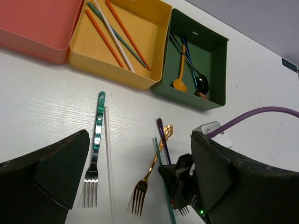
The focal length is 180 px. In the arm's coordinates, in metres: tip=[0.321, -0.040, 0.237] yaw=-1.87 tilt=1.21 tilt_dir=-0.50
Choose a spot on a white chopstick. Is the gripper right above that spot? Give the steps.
White chopstick: at (108, 159)
Spot straight below the gripper: (87, 151)
Error right in the image ≈ 0.040 m
Error up in the image ≈ -0.013 m
Image right, in the arm's axes = (cos(yaw), sin(yaw)) = (cos(-1.87), sin(-1.87)) = (-0.295, -0.956)
Image up, in the arm's axes = (-sin(yaw), cos(yaw)) = (0.956, -0.295)
Move = error right × image right + error up × image up = 0.040 × (-0.295, -0.956) + (-0.013) × (0.956, -0.295) = (-0.024, -0.034) m
Goal = tip + move = (0.321, -0.040) + (-0.024, -0.034) = (0.297, -0.074) m
Length of the move = √((-0.024)² + (-0.034)²) = 0.042 m
Lined up (within 0.02 m)? 0.042 ≥ 0.02, so no
